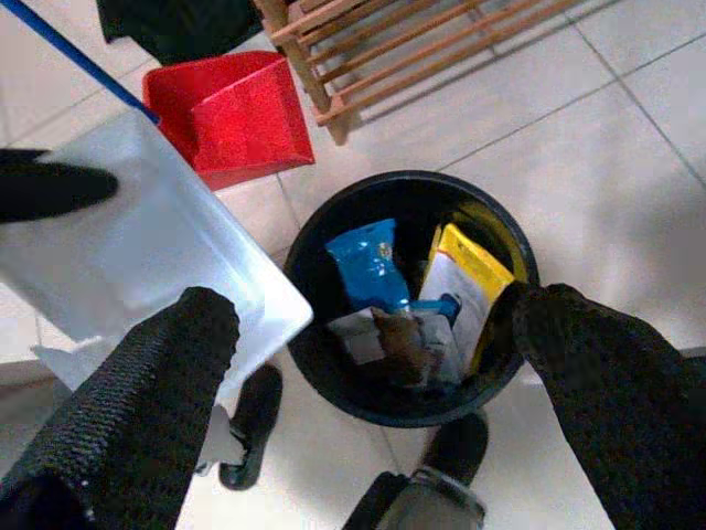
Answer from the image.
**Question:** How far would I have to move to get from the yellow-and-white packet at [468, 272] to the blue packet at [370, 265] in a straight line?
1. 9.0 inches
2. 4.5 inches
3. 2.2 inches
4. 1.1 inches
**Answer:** 2

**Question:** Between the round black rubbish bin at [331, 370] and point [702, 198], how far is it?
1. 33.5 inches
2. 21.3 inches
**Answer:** 2

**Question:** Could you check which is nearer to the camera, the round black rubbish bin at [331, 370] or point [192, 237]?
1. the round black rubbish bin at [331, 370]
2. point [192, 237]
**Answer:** 2

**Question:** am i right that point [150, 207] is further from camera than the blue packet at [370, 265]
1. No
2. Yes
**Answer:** 1

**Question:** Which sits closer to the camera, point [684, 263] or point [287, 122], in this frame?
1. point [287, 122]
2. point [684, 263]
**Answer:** 2

